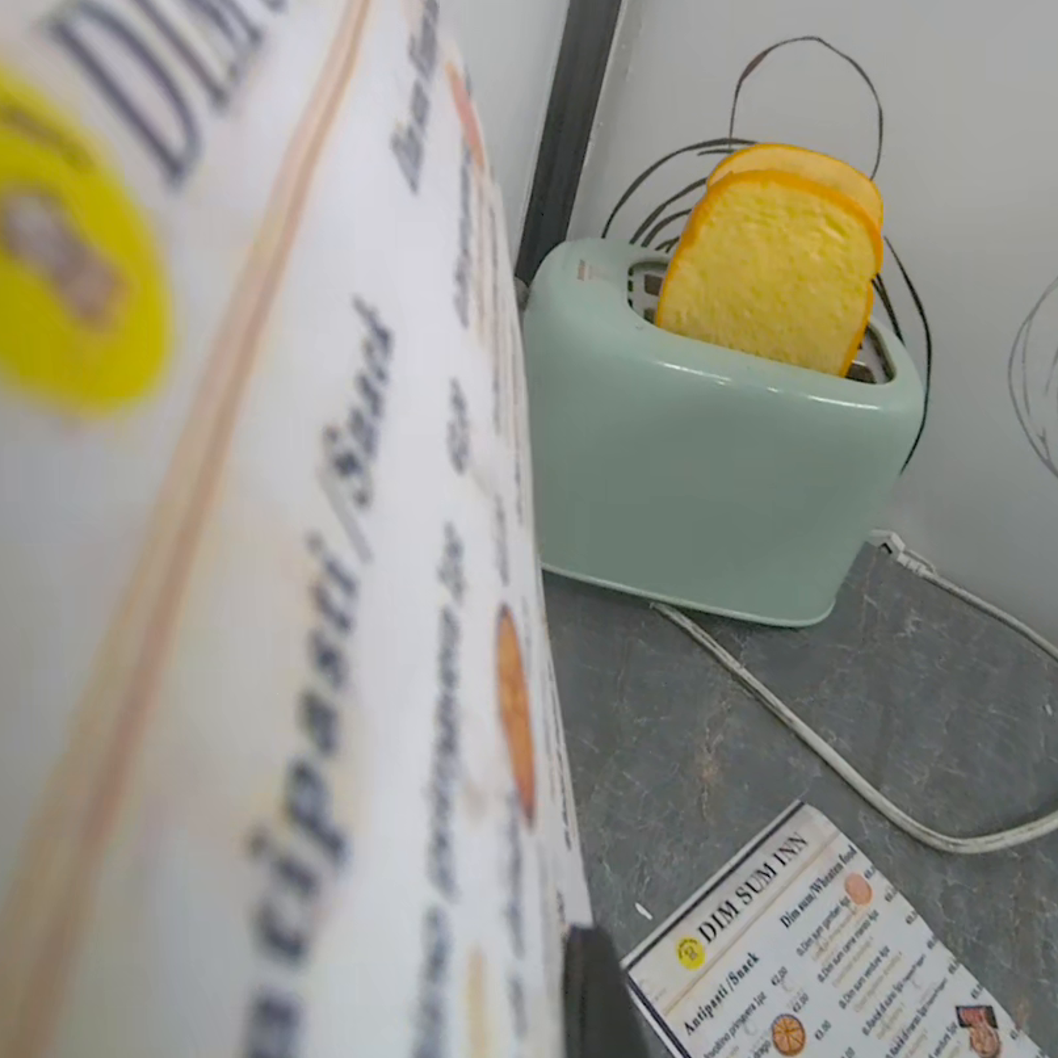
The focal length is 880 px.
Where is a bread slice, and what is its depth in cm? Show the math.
Location: (780, 243)
Edge pixels: (686, 227), (872, 278)
Apparent size = sqrt((872 - 686)**2 + (278 - 227)**2) = 193 px
Physical size ~ 9.9 cm
Distance = focal length * physical size / apparent size = 880 * 9.9 / 193 = 45.1 cm
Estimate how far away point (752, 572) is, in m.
0.509
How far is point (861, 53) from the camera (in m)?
0.601
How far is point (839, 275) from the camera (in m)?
0.452
